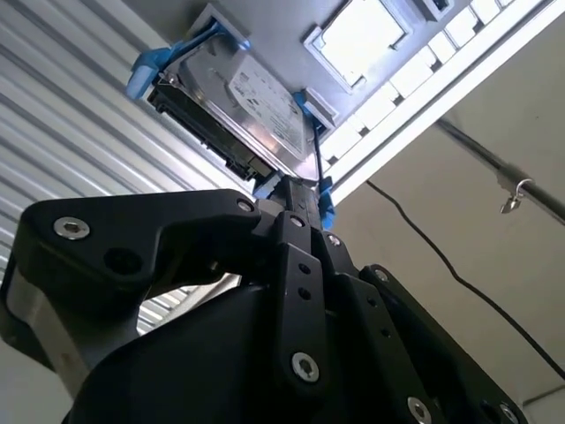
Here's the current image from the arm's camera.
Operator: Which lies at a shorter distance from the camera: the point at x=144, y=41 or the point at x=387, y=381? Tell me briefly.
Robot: Should be the point at x=387, y=381.
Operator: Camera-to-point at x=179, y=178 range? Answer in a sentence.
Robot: I'd estimate 14.0 inches.
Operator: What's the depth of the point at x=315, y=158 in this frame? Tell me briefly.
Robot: Roughly 8.9 inches from the viewpoint.
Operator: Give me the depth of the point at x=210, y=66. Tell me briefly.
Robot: About 7.5 inches from the camera.
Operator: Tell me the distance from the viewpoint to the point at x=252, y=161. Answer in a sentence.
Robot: I'd estimate 6.8 inches.
